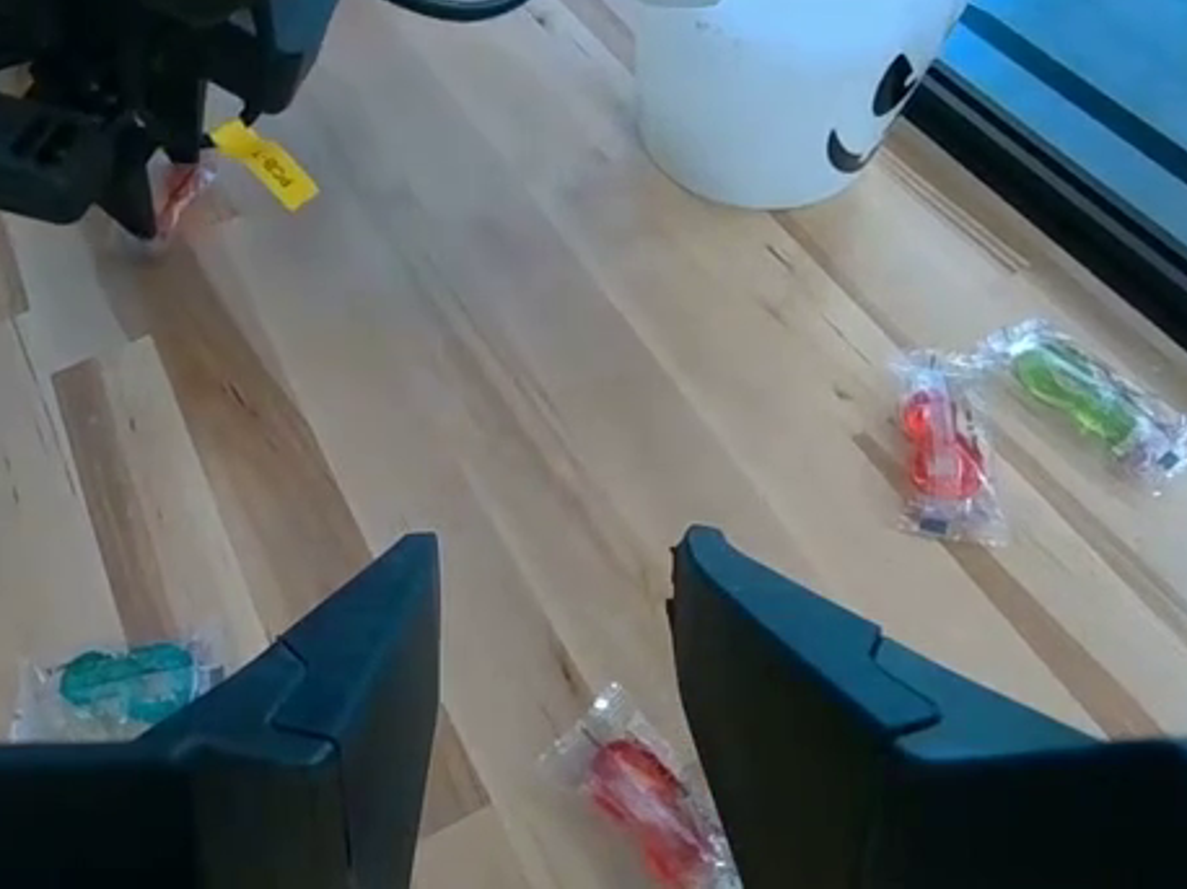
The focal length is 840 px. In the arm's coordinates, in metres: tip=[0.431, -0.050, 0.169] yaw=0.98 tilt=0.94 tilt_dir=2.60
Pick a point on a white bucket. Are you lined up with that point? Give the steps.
White bucket: pixel (789, 42)
Going straight down, the gripper lands at: (557, 796)
Gap right in the image ≈ 0.090 m
Gap up in the image ≈ 0.230 m
Image right, in the arm's axes = (cos(yaw), sin(yaw)) = (cos(0.98), sin(0.98)) = (0.557, 0.830)
Image up, in the arm's axes = (-sin(yaw), cos(yaw)) = (-0.830, 0.557)
Move = gap right * image right + gap up * image up = 0.090 * (0.557, 0.830) + 0.230 * (-0.830, 0.557) = (-0.141, 0.203) m
Target = tip + move = (0.431, -0.050) + (-0.141, 0.203) = (0.290, 0.153) m
Distance to move = sqrt((-0.141)^2 + 0.203^2) = 0.247 m
Lined up (within 0.02 m)? 0.247 >= 0.02, so no
